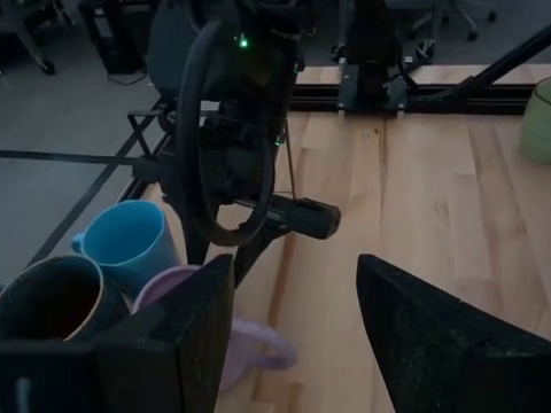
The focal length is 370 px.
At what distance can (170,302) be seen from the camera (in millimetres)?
74

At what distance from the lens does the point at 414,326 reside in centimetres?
7.4

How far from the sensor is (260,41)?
0.793ft

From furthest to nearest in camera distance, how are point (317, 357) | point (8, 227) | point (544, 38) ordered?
point (8, 227) > point (544, 38) > point (317, 357)

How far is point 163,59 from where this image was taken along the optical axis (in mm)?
220

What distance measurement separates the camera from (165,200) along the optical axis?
12.78 inches

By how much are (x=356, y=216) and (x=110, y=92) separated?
9.568ft

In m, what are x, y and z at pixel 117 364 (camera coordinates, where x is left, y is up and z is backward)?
(0.017, -0.017, -0.040)

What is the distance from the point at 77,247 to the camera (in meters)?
0.390

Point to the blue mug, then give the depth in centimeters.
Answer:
(127,243), 41.7 centimeters

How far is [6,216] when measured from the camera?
2.009m

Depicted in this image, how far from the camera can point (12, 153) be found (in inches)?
96.62

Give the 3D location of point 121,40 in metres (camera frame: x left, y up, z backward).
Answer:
(1.261, 1.353, -2.997)

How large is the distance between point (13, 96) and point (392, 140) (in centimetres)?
348.9

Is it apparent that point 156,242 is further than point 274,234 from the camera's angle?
Yes

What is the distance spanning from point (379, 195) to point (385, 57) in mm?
253

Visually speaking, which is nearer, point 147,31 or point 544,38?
point 544,38

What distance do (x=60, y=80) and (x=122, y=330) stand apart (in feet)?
12.395
